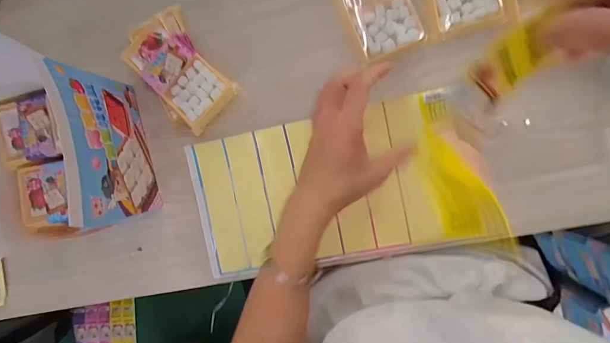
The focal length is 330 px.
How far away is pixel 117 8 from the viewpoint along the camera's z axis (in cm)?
46.1

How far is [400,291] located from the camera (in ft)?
1.131

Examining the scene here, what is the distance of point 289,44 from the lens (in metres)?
0.385

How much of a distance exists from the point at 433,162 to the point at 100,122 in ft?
1.229

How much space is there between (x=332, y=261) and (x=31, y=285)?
46.7 centimetres

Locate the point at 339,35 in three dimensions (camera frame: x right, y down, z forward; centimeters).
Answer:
(4.0, -15.9, 38.8)

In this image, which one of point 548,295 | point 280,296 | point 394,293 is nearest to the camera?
point 280,296

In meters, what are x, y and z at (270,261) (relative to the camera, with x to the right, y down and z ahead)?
(-0.032, 0.083, 0.310)

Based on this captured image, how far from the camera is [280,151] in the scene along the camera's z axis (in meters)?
0.410

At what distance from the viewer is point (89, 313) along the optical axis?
3.885ft

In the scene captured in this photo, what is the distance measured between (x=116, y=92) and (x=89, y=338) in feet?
3.866

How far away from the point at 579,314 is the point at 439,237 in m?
0.655

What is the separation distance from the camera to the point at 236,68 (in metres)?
0.397

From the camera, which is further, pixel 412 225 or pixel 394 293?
pixel 412 225

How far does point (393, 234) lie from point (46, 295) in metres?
0.535

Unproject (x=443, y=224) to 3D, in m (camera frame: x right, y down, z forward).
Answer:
(0.162, 0.062, 0.395)

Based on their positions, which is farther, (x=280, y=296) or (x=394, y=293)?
(x=394, y=293)

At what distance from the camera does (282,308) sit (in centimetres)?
30.0

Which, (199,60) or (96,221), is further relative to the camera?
(199,60)

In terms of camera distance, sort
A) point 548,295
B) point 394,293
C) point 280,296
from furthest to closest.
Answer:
point 548,295 → point 394,293 → point 280,296

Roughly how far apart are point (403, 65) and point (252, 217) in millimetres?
258

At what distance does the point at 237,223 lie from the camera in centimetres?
42.0

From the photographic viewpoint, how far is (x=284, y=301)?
30.2 cm
